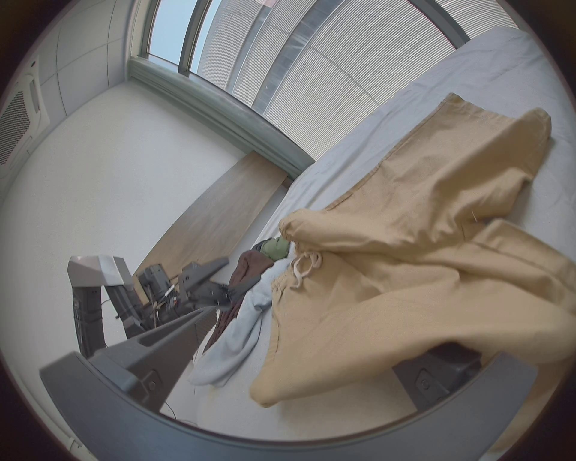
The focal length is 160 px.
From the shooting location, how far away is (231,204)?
104.2 cm

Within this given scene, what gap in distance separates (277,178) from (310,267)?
1.175m

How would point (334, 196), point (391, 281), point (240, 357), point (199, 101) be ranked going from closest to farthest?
point (391, 281)
point (240, 357)
point (334, 196)
point (199, 101)

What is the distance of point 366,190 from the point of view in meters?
0.273

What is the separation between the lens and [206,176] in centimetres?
105.6

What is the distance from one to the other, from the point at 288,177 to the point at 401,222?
1351 mm

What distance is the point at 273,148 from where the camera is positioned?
1.179m

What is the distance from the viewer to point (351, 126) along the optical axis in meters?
0.914

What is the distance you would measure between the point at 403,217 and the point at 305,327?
0.576 ft

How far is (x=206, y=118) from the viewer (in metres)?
1.122

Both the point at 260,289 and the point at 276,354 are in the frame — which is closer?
the point at 276,354

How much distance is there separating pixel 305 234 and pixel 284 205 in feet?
2.301

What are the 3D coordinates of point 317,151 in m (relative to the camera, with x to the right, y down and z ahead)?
(0.235, -0.641, 1.158)

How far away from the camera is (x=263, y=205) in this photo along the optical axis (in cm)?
115.5

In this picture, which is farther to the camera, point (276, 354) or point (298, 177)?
point (298, 177)

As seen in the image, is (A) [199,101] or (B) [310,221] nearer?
(B) [310,221]

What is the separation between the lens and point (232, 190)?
108.5cm

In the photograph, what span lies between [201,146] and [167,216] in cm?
69.1

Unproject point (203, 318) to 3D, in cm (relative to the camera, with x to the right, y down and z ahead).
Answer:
(-4.6, 4.7, 7.1)

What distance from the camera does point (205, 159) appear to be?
1.100 metres

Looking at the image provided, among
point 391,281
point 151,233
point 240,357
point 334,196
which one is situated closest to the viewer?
point 391,281

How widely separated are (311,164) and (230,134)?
76.7cm

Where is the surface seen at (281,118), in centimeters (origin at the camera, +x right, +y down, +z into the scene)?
(-5.7, -93.7, 112.4)
